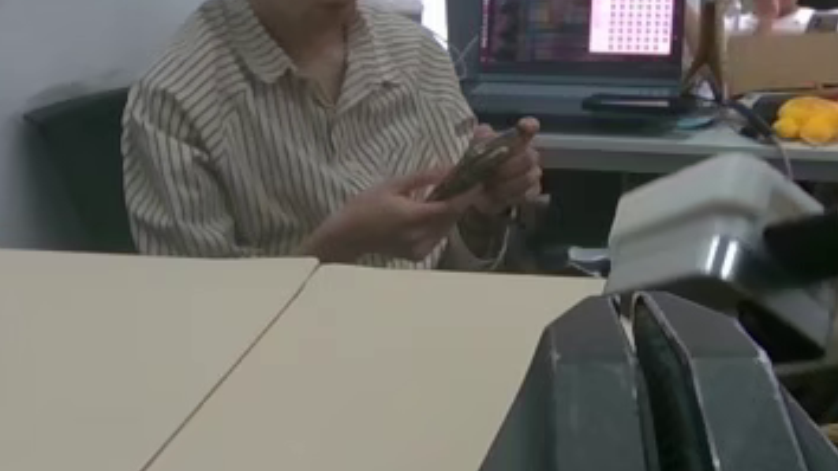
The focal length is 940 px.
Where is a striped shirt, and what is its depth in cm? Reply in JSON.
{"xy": [237, 155], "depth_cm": 99.4}
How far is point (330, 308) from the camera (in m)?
0.722
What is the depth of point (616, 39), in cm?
150.0
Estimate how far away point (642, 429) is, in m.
0.069
